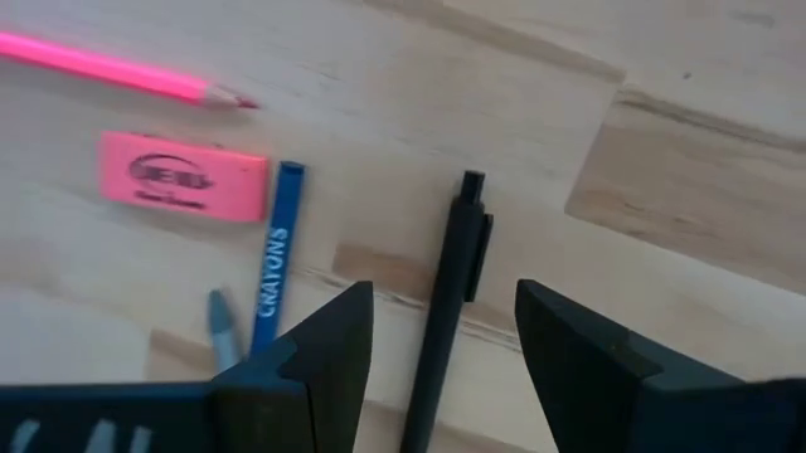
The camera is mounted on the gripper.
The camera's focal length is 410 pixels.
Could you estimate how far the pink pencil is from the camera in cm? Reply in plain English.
Roughly 12.1 centimetres from the viewpoint.

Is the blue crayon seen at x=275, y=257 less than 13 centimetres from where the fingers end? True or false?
True

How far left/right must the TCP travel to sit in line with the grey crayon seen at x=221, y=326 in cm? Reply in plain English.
I'd say 7.6 centimetres left.

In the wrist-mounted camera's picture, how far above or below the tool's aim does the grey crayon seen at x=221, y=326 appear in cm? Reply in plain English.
I'd say 2.5 centimetres down.

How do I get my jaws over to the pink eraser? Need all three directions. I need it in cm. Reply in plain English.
8.1 centimetres left, 2.8 centimetres up and 2.8 centimetres forward, relative to the hand.

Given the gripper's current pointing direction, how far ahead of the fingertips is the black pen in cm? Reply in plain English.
About 1.8 centimetres along the axis.

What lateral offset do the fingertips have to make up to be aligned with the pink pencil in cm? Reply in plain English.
For the pink pencil: 9.9 centimetres left.

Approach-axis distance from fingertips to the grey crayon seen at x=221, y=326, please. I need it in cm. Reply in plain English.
About 2.3 centimetres along the axis.

